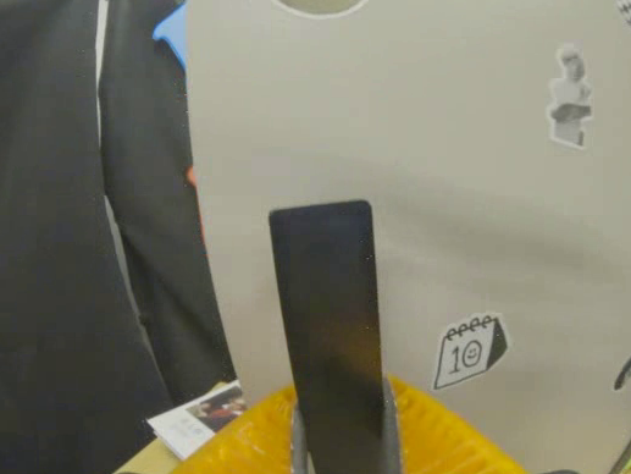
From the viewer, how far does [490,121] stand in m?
0.135

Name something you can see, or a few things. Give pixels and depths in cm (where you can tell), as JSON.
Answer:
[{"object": "white shoe cabinet", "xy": [439, 152]}, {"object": "orange mat", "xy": [452, 451]}, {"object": "printed leaflet", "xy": [195, 420], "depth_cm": 65.2}, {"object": "calendar sticker", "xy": [470, 351]}]

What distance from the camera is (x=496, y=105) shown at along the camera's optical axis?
0.134m

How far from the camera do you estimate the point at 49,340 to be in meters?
0.868

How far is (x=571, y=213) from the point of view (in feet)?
0.523

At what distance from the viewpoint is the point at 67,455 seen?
32.71 inches

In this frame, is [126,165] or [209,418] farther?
[126,165]

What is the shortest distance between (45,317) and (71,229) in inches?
10.99

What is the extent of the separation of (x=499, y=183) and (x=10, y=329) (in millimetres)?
1134

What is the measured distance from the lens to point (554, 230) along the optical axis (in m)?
0.158

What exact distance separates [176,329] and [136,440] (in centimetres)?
44.9

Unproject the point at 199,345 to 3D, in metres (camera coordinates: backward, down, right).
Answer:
(-0.988, 0.323, -0.308)

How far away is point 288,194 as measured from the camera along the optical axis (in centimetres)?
12.3

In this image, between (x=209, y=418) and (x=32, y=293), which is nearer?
(x=209, y=418)

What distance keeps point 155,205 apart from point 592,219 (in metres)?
0.990

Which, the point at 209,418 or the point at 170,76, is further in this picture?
the point at 170,76

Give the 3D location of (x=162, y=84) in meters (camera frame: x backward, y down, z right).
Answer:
(-0.957, -0.469, -0.418)

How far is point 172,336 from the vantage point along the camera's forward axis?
101.9 cm
